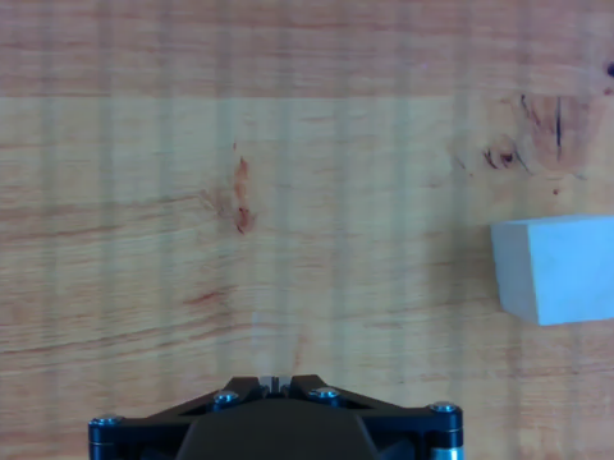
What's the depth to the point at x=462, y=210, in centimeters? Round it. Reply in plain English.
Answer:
Somewhere near 40 cm.
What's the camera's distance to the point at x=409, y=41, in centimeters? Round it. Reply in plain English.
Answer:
39 cm from the camera.
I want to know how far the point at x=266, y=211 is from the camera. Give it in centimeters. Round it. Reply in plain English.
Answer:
39 cm from the camera.
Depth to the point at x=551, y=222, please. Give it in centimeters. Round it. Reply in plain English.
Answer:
I'd say 35 cm.
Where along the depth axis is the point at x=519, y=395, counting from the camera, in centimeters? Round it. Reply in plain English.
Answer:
The point at x=519, y=395 sits about 40 cm away.
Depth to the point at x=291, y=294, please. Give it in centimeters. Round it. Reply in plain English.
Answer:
That's 40 cm.
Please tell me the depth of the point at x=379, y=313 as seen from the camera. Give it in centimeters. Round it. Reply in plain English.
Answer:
About 40 cm.
